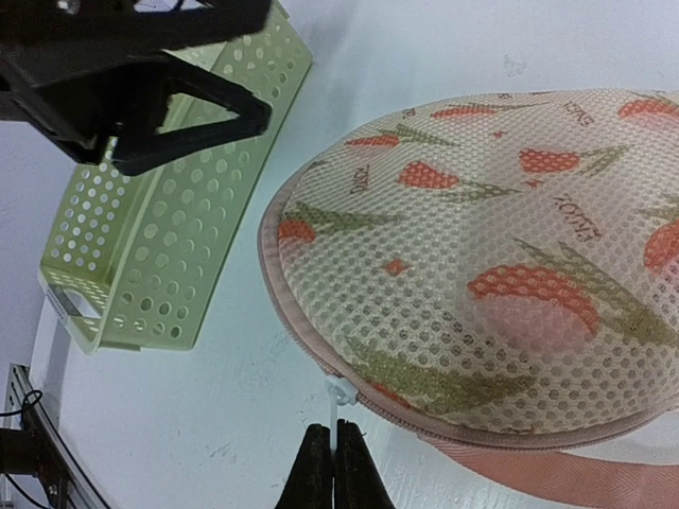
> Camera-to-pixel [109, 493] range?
26.4 centimeters
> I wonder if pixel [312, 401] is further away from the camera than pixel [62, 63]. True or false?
true
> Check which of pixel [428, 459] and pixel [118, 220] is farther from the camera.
pixel [118, 220]
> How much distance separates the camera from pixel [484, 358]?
7.5 centimeters
